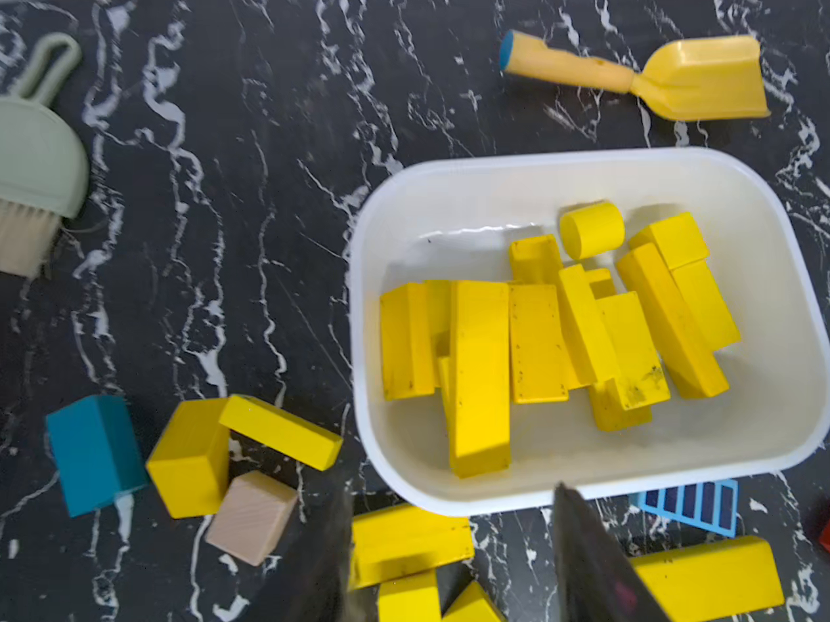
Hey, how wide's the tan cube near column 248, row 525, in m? 0.033
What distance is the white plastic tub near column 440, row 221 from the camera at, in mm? 274
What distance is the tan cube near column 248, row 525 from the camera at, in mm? 216
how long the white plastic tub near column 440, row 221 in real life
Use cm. 24.0
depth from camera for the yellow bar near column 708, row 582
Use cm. 23.9
